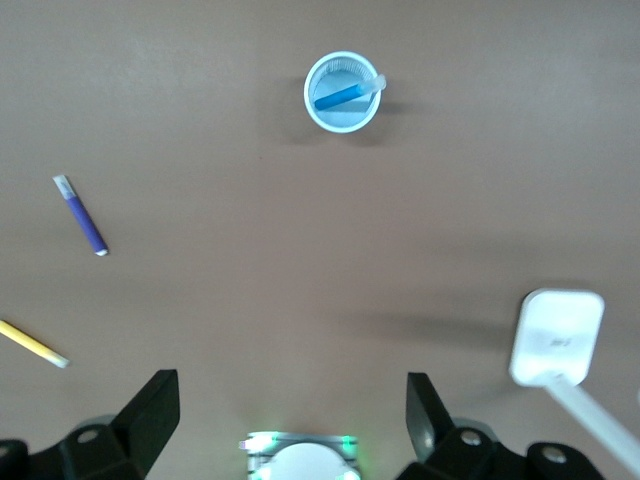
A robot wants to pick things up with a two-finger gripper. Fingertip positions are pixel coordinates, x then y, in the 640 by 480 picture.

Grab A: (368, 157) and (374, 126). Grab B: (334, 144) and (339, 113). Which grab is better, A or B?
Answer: B

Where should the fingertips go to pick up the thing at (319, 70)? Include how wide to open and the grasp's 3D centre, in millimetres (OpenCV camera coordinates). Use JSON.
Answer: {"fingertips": [[308, 124], [328, 51]], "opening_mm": 90, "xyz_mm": [-5, -190, 480]}

